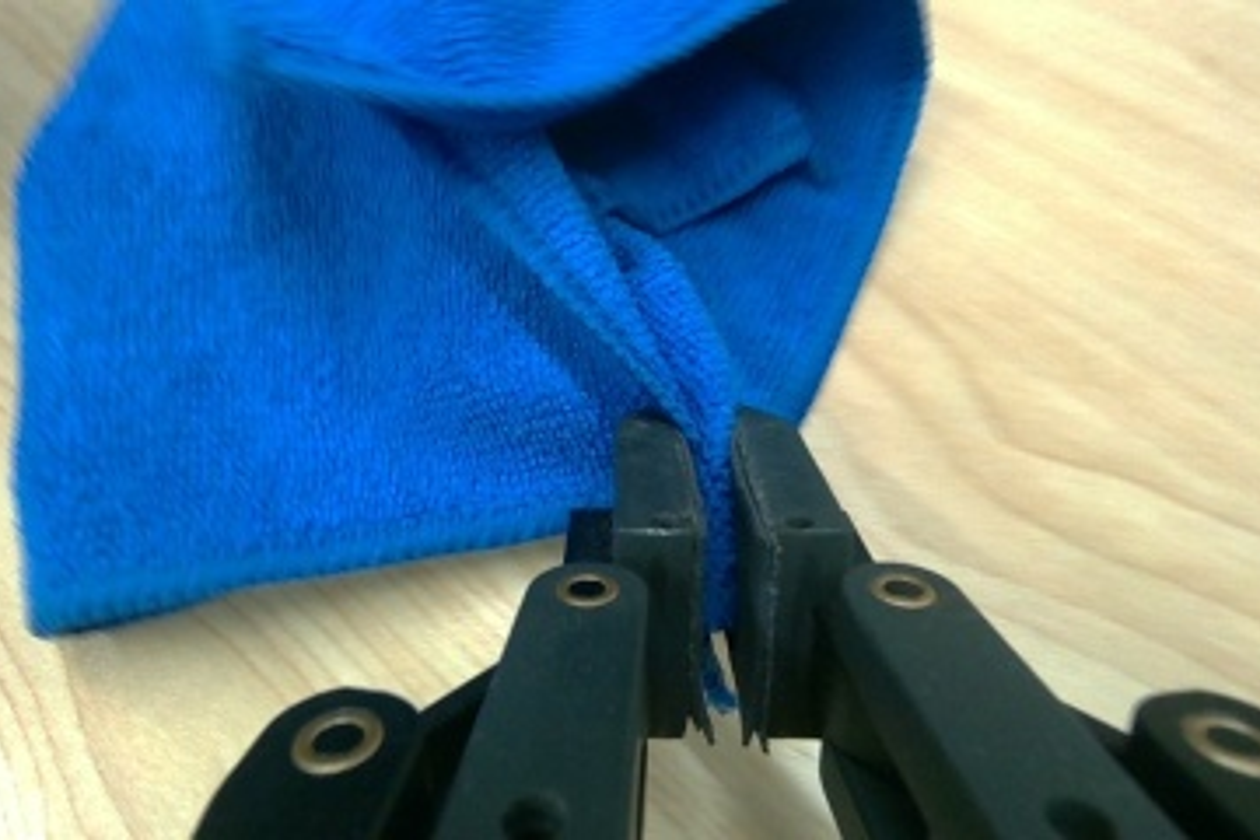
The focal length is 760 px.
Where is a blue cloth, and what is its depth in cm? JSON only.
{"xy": [425, 232], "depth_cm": 12.0}
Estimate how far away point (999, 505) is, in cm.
11.8
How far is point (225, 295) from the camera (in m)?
0.125
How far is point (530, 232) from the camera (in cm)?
10.3
